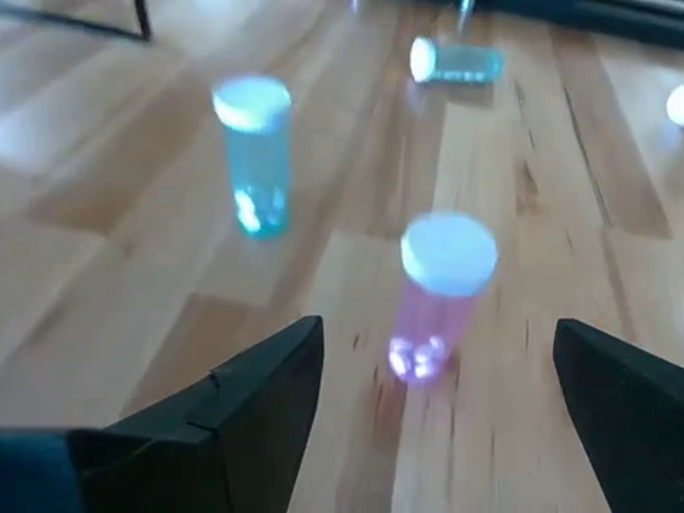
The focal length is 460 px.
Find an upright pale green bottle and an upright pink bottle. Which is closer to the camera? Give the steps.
Upright pale green bottle: at (254, 154), depth ~ 17.3 cm
Upright pink bottle: at (439, 291), depth ~ 12.3 cm
Comparison: 12.3 < 17.3
Closer: upright pink bottle
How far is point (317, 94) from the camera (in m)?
0.29
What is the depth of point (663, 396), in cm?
6.9
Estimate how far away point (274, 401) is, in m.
0.07
